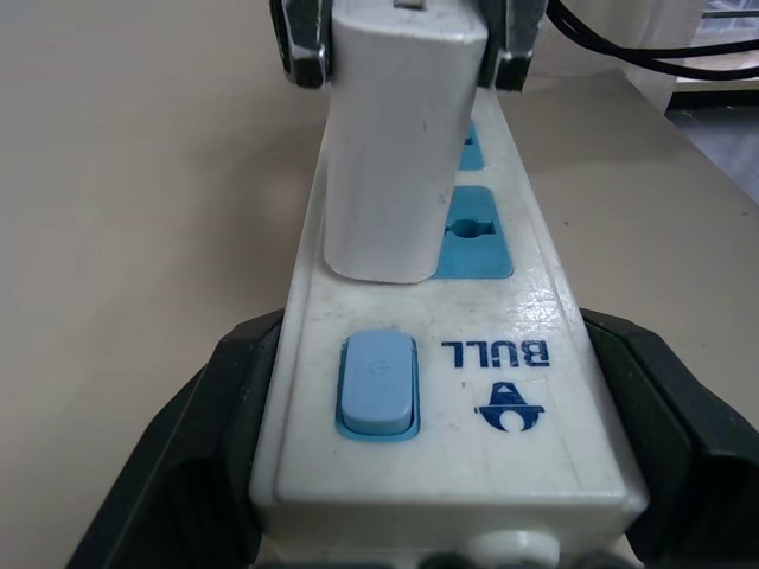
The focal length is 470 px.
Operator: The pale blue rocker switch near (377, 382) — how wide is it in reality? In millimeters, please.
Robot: Approximately 12 millimeters.
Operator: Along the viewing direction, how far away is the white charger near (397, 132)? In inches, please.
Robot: Roughly 2.8 inches from the viewpoint.
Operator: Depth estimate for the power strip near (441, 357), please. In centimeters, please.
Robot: Roughly 8.2 centimeters from the viewpoint.
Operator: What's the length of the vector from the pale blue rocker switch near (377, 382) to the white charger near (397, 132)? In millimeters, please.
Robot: Roughly 39 millimeters.
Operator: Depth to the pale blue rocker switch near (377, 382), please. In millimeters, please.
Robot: 74 millimeters or so.
